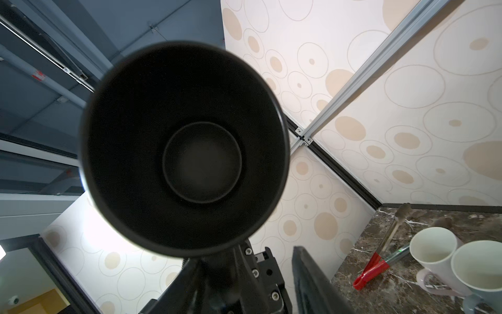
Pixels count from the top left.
camera-to-handle near x=424, y=273 distance: 338 mm
the handle near x=424, y=273 alignment move from the gripper's centerline: Right by 338 mm, down by 255 mm
